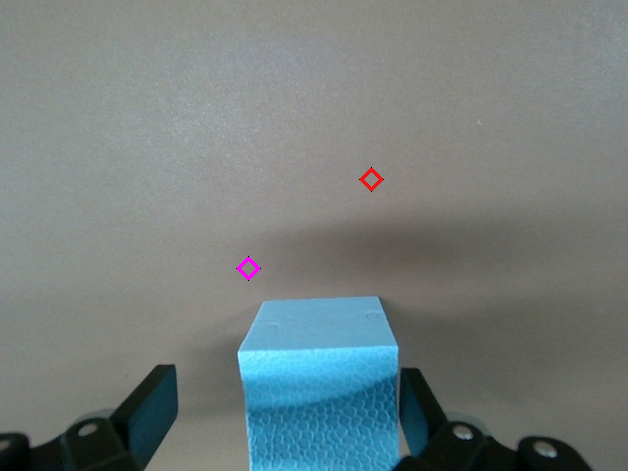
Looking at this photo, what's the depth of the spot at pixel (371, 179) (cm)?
19
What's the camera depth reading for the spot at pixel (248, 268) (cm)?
19
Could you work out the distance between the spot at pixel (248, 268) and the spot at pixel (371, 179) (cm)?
8
